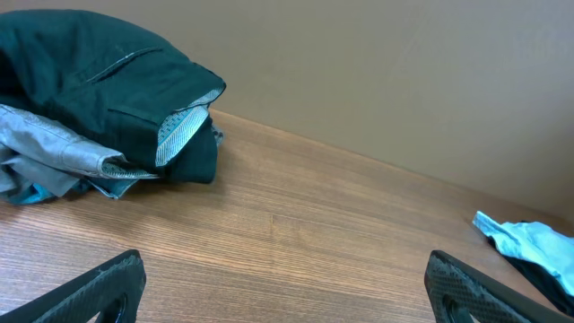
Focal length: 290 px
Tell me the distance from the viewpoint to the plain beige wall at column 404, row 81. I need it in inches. About 23.1 inches
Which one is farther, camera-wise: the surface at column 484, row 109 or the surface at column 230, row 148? The surface at column 484, row 109
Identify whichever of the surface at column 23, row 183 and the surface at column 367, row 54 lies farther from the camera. The surface at column 367, row 54
